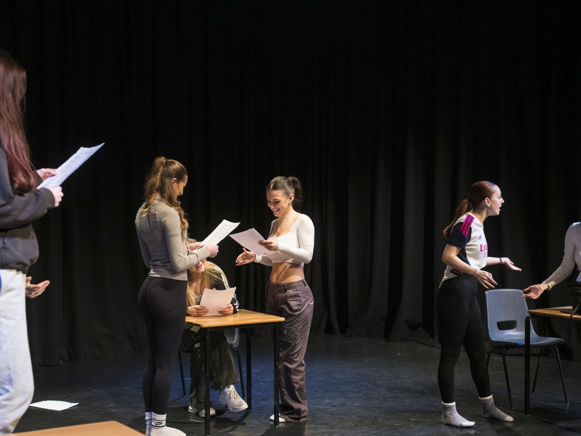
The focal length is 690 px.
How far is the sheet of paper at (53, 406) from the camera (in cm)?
493.0
